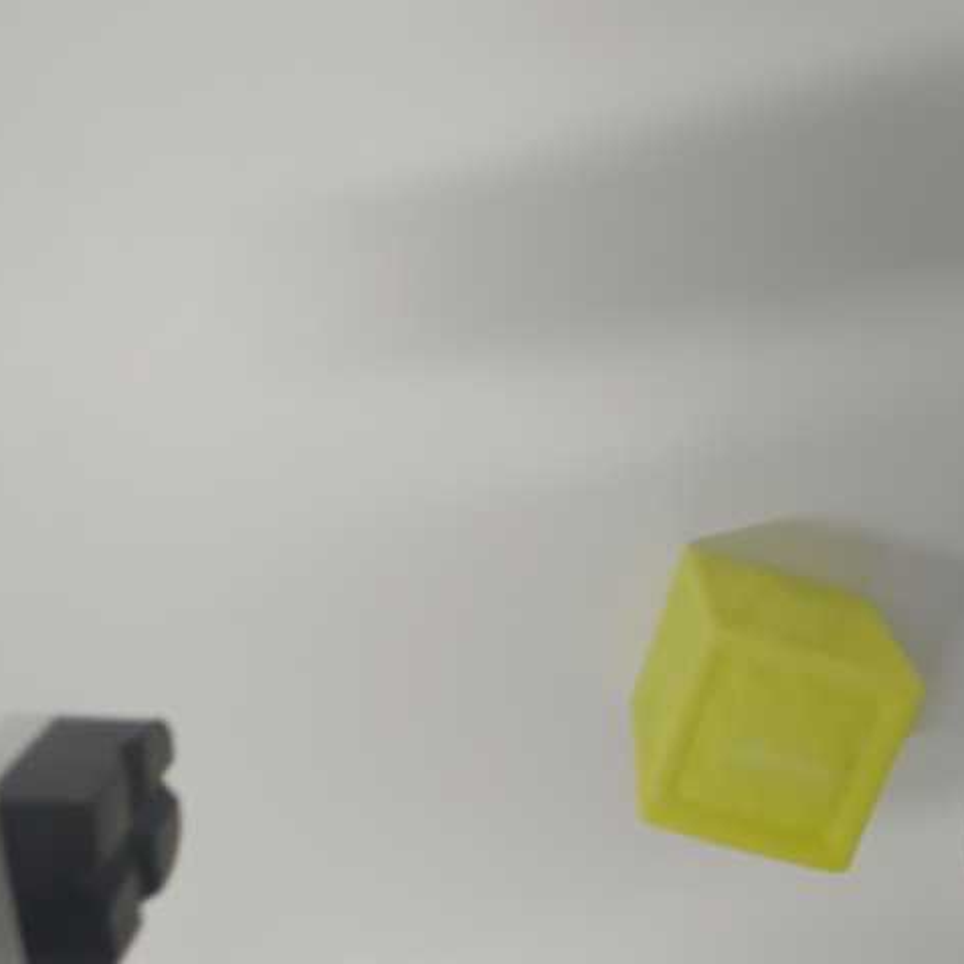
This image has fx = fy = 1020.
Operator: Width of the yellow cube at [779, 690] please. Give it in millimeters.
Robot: approximately 71 mm
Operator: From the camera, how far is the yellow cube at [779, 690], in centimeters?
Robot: approximately 24.5 cm
